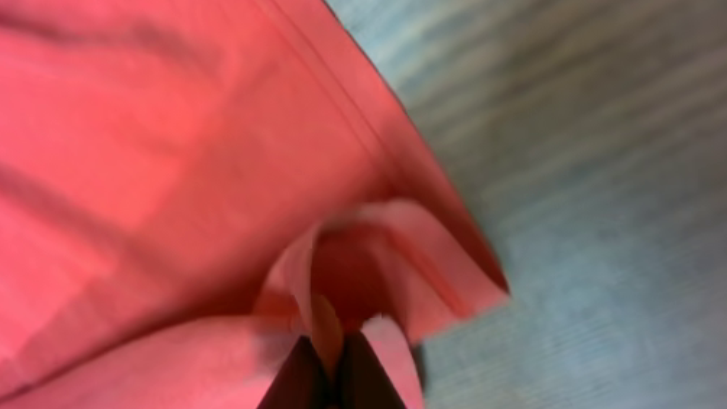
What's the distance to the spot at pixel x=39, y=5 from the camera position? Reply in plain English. The camera sees the spot at pixel x=39, y=5 at a depth of 164 mm.
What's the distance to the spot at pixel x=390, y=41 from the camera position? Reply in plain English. The camera sees the spot at pixel x=390, y=41 at a depth of 152 mm.
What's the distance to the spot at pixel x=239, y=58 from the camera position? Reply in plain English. The camera sees the spot at pixel x=239, y=58 at a depth of 160 mm.
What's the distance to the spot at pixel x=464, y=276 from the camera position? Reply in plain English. The camera sees the spot at pixel x=464, y=276 at a depth of 176 mm.
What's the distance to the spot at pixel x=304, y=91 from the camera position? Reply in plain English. The camera sees the spot at pixel x=304, y=91 at a depth of 161 mm.
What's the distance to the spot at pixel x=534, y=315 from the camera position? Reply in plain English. The camera sees the spot at pixel x=534, y=315 at a depth of 181 mm.
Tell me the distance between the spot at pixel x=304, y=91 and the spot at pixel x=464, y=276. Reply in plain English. The real-world distance between the spot at pixel x=304, y=91 and the spot at pixel x=464, y=276 is approximately 89 mm.
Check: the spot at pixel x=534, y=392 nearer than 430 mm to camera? yes
